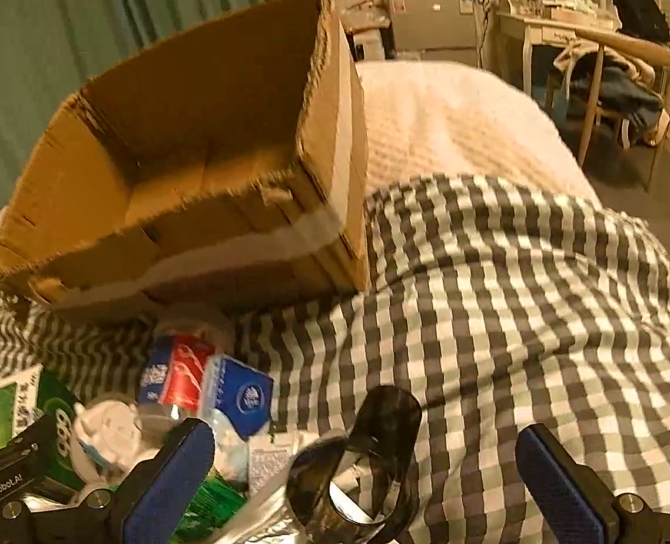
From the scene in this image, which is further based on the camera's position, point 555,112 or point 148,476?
point 555,112

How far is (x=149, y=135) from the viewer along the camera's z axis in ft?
1.117

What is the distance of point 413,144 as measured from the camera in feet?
0.987

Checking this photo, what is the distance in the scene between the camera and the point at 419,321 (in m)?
0.203

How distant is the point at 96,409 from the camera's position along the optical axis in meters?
0.191

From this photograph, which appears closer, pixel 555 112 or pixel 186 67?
pixel 186 67

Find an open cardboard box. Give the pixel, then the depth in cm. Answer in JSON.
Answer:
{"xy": [202, 171], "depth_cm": 35.2}

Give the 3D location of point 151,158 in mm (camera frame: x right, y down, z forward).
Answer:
(-214, -137, 370)

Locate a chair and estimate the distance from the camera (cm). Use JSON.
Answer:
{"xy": [593, 104], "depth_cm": 96.8}

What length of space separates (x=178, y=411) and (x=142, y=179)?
294 mm

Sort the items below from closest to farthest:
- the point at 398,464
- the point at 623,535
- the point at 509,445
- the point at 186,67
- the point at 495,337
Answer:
the point at 623,535 → the point at 509,445 → the point at 398,464 → the point at 495,337 → the point at 186,67

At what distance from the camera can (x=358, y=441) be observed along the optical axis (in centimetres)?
15.9

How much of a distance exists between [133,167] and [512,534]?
0.462 m

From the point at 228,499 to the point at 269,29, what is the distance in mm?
341

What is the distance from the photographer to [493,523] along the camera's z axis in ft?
0.337

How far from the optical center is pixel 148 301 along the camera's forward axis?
225mm

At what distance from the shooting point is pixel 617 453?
3.72 inches

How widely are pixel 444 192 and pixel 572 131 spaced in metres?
1.905

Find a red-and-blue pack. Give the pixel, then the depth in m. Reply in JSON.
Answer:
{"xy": [179, 377], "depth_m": 0.198}

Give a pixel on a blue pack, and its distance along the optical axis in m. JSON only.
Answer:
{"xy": [244, 394], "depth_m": 0.200}

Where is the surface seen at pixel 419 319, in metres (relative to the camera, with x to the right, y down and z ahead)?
(0.049, 0.027, 0.204)
